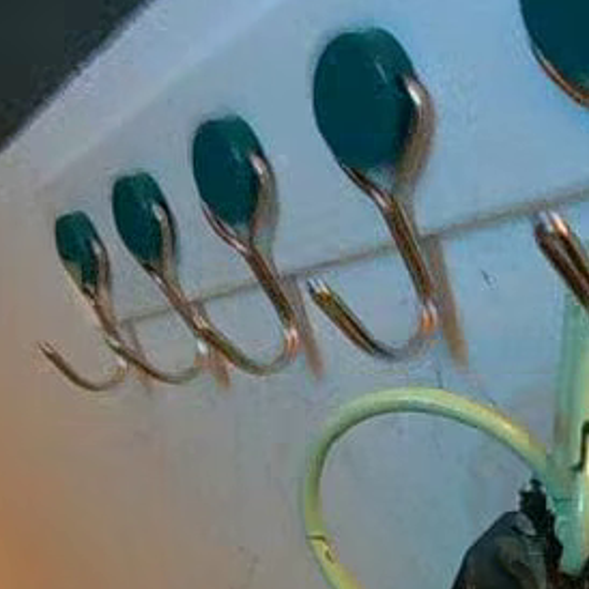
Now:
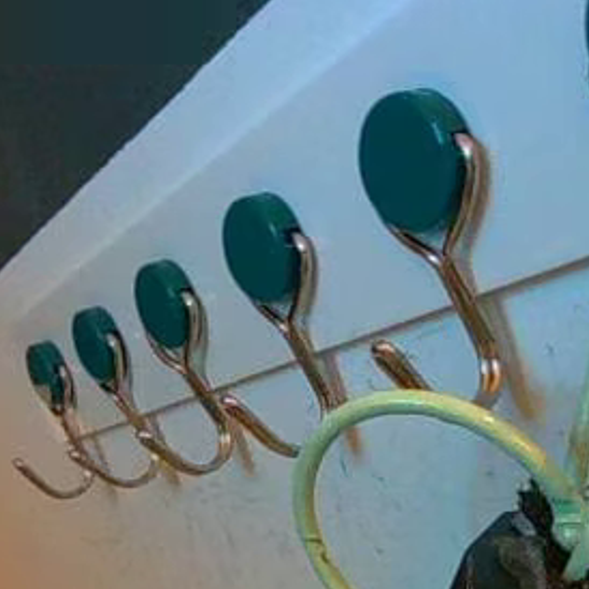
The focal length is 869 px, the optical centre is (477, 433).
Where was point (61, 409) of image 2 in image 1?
[93, 291]
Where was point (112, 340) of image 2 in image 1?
[159, 212]
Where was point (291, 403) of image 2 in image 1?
[379, 296]
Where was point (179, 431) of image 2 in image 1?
[232, 319]
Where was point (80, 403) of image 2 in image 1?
[116, 284]
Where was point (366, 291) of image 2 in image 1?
[500, 161]
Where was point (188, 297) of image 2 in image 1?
[258, 163]
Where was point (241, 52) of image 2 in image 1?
out of view
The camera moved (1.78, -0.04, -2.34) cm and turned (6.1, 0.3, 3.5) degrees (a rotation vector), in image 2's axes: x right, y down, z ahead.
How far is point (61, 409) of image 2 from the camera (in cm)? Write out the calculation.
Match in image 1: (93, 291)
Lens distortion: small
Corrected for the turn = (93, 291) rotated by (-6.1, -0.3, -3.5) degrees = (86, 408)
Disparity in x = 86 − 61 = 25 px
Pixels from centre = 86 − 477 = -391 px
Depth = (focal length × move right − pixels from centre × move ahead) ÷ disparity = (869 × 1.78 − (-391) × (-2.34)) ÷ 25 = (1546.82 − 914.94) ÷ 25 = 631.88 ÷ 25 = 25.3 cm
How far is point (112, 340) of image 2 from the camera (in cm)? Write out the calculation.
Match in image 1: (159, 212)
Lens distortion: small
Corrected for the turn = (159, 212) rotated by (-6.1, -0.3, -3.5) degrees = (150, 327)
Disparity in x = 150 − 112 = 38 px
Pixels from centre = 150 − 477 = -327 px
Depth = (focal length × move right − pixels from centre × move ahead) ÷ disparity = (869 × 1.78 − (-327) × (-2.34)) ÷ 38 = (1546.82 − 765.18) ÷ 38 = 781.64 ÷ 38 = 20.6 cm
